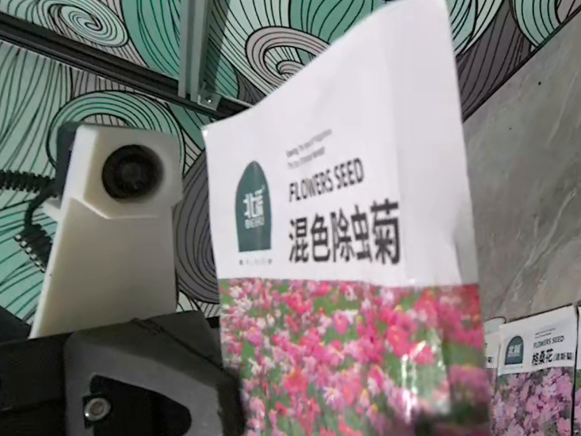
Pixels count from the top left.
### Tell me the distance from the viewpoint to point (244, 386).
roughly 16.8 cm

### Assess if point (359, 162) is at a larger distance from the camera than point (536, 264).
no

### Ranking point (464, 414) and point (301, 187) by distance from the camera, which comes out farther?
point (301, 187)

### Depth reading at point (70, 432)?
roughly 22.0 cm

